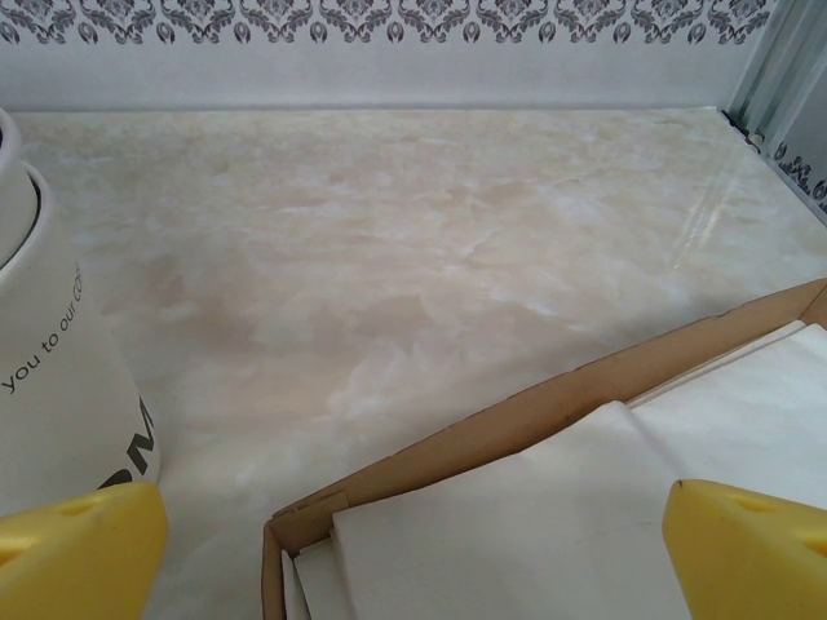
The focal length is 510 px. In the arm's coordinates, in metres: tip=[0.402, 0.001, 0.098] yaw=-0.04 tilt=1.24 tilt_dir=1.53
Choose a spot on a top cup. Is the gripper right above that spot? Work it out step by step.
Top cup: pixel (18, 213)
Where the gripper would land: (417, 590)
Offset right in the image ≈ -0.082 m
Offset up in the image ≈ 0.048 m
Image right, in the arm's axes = (cos(yaw), sin(yaw)) = (cos(-0.04), sin(-0.04)) = (0.999, -0.040)
Image up, in the arm's axes = (-sin(yaw), cos(yaw)) = (0.040, 0.999)
Move = offset right × image right + offset up × image up = -0.082 × (0.999, -0.040) + 0.048 × (0.040, 0.999) = (-0.080, 0.051) m
Goal = tip + move = (0.402, 0.001) + (-0.080, 0.051) = (0.322, 0.052) m
Distance to move = √((-0.080)² + 0.051²) = 0.095 m
Lined up (within 0.02 m)? 0.095 ≥ 0.02, so no
